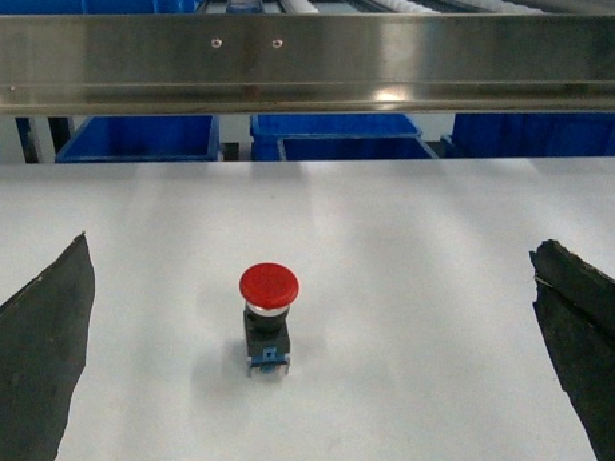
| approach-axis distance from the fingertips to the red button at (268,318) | 0.169 m |
